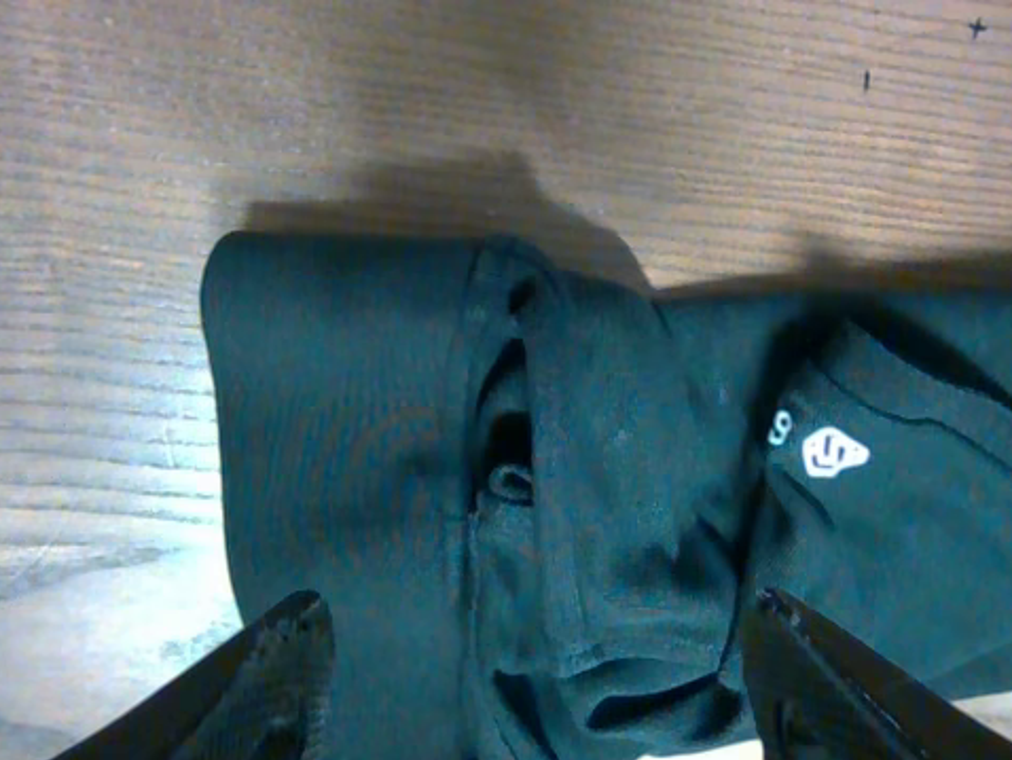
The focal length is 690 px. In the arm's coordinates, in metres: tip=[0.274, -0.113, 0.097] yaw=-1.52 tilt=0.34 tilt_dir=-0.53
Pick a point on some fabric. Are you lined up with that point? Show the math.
Fabric: pixel (543, 456)
Going straight down, the gripper lands at: (473, 454)
Offset right in the picture: about 0.016 m
Offset up in the picture: about 0.002 m
Picture right, in the arm's axes = (cos(yaw), sin(yaw)) = (cos(-1.52), sin(-1.52)) = (0.051, -0.999)
Picture up, in the arm's axes = (-sin(yaw), cos(yaw)) = (0.999, 0.051)
Move = offset right * picture right + offset up * picture up = 0.016 * (0.051, -0.999) + 0.002 * (0.999, 0.051) = (0.003, -0.016) m
New position = tip + move = (0.274, -0.113) + (0.003, -0.016) = (0.277, -0.129) m
Distance to move = sqrt(0.003^2 + (-0.016)^2) = 0.016 m
Lined up (within 0.02 m)? 0.016 < 0.02, so yes
